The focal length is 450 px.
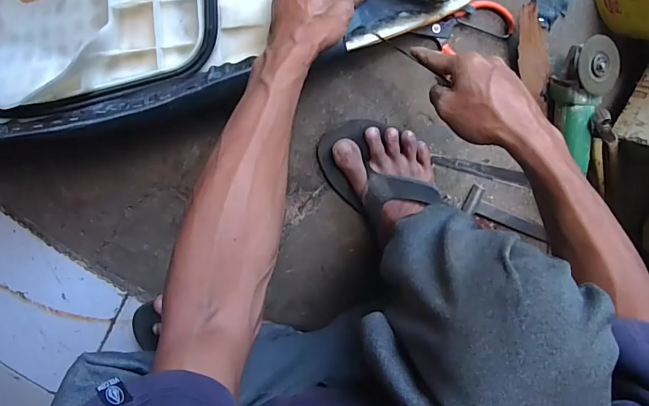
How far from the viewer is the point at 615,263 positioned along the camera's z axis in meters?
0.30

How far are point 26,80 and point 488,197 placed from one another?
61.9cm

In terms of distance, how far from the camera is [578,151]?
0.55 meters

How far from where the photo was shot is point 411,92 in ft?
1.82

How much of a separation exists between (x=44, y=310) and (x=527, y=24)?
80.4 cm

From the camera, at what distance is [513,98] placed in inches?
13.13

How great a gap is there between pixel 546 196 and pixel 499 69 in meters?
0.12

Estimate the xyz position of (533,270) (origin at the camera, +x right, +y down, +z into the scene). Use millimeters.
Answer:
(107, 37, 213)

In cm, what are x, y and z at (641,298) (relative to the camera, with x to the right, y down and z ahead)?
(25.7, 8.6, 29.6)

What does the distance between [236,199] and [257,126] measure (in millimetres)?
65

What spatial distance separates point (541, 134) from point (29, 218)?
63.1 centimetres

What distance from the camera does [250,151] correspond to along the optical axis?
34.8 centimetres

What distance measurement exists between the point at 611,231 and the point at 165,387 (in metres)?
0.35

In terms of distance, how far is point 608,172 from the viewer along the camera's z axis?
23.51 inches

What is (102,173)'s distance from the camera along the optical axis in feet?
1.77

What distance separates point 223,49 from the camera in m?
0.45

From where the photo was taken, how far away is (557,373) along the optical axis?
0.562 ft

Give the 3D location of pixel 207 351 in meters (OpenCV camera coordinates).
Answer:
(-0.081, 0.102, 0.288)
